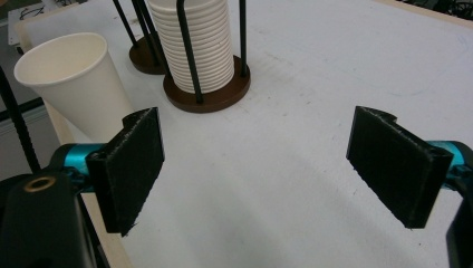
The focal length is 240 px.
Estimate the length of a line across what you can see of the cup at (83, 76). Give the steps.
Real span ≈ 6.9 cm
Edge pixels: (57, 110), (107, 47)
Span in pixels = √((107 - 57)² + (110 - 47)²) = 80 px
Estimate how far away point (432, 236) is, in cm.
17.2
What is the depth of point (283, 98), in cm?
27.6
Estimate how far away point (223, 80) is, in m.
0.276
